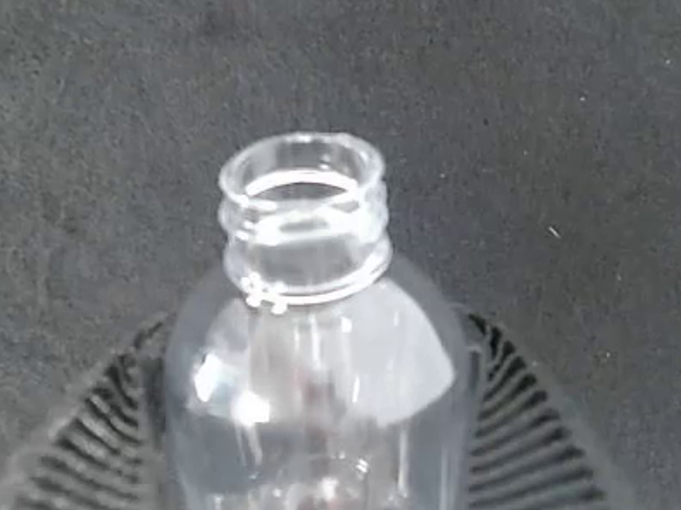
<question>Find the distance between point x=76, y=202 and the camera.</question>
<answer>The camera is 20.1 centimetres from point x=76, y=202.</answer>
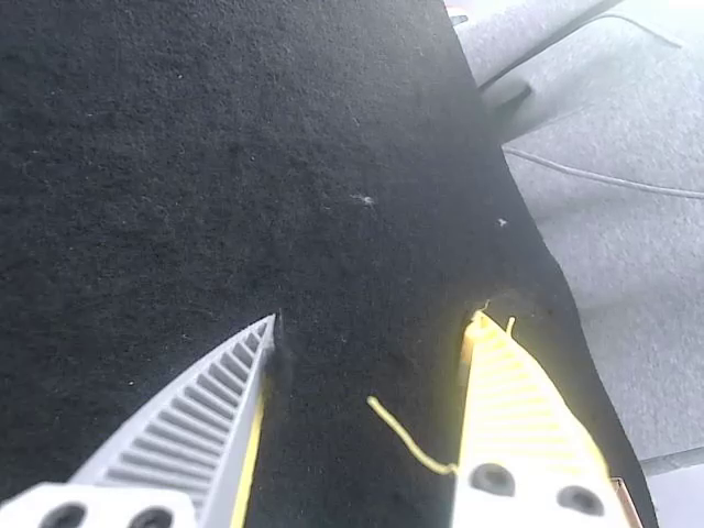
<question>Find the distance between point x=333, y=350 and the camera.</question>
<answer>The camera is 21.7 centimetres from point x=333, y=350.</answer>
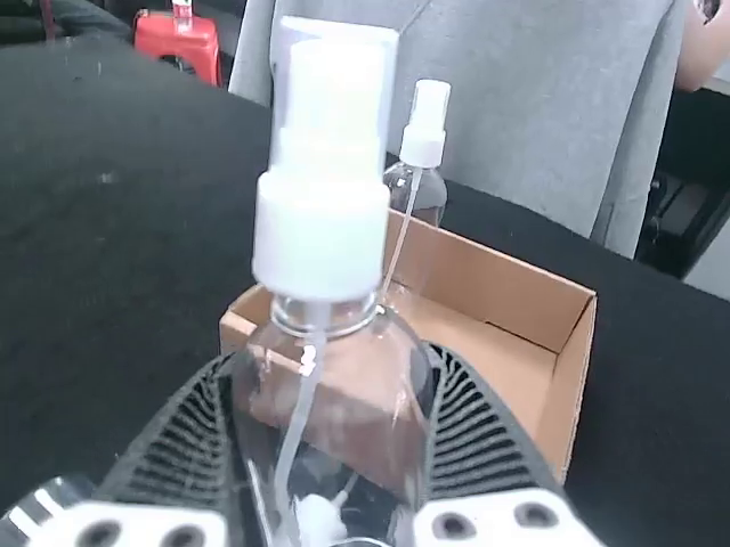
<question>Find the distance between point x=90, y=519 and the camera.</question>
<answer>The camera is 7.4 centimetres from point x=90, y=519.</answer>
